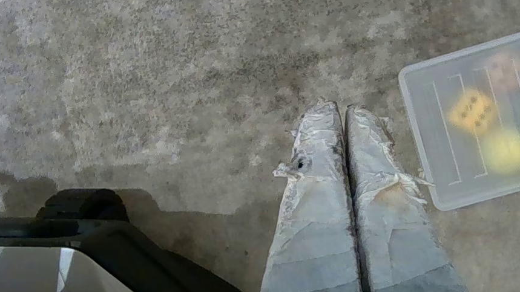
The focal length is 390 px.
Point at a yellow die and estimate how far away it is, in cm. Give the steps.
Position in the image: (472, 116)
Edges: (457, 101), (491, 124)
Span in the image = √((491 − 457)² + (124 − 101)²) = 41 px
True span ≈ 5.3 cm
Distance from the camera = focal length × true span ÷ span in the image = 390 × 5.3 ÷ 41 = 50.4 cm
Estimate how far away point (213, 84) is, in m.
0.568
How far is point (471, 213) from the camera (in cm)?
56.5
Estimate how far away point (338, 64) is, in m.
0.555
